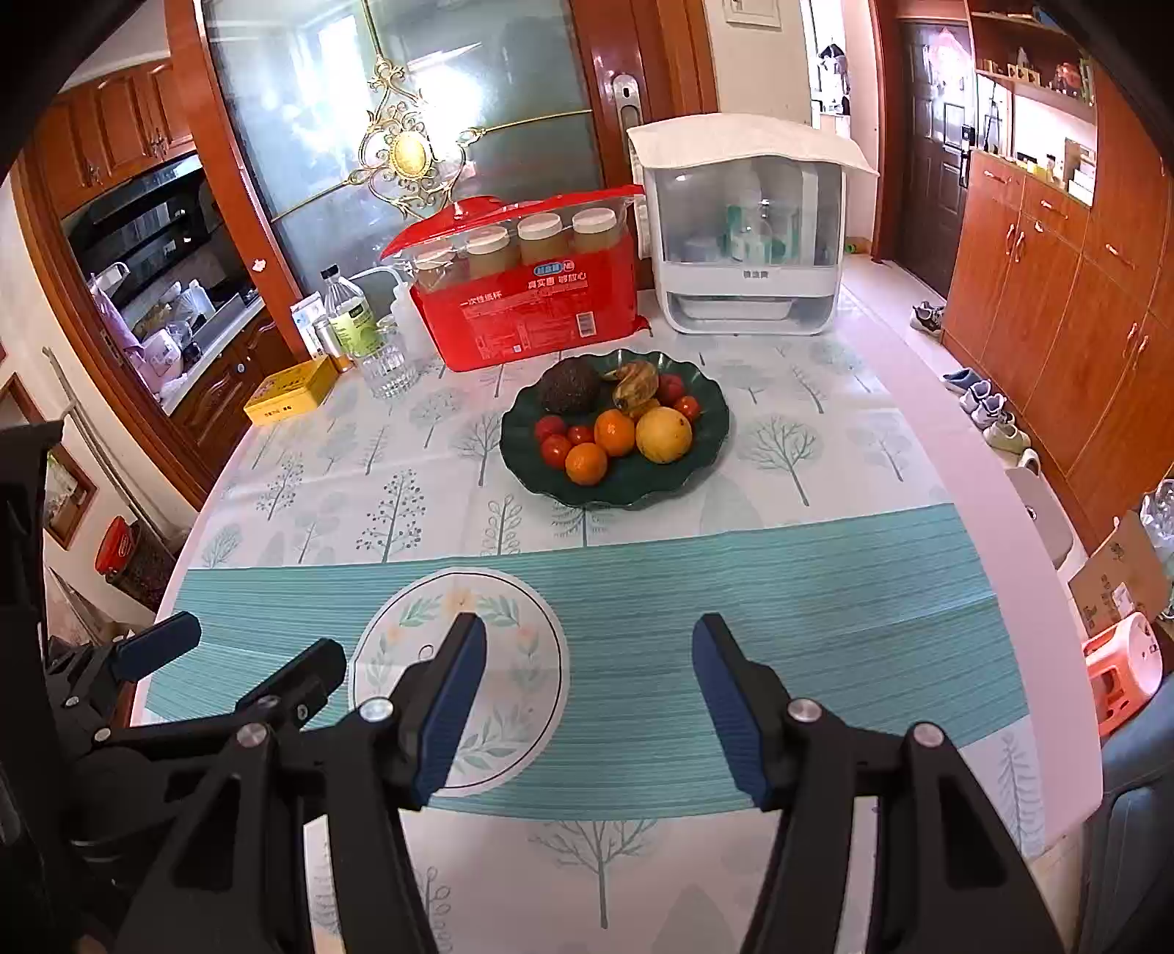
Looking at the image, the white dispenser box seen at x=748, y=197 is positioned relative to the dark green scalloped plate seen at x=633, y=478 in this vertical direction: up.
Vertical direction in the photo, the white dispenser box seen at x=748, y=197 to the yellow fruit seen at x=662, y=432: down.
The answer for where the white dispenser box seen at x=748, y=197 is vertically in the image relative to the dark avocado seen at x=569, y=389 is up.
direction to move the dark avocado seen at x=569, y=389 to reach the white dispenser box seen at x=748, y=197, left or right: right
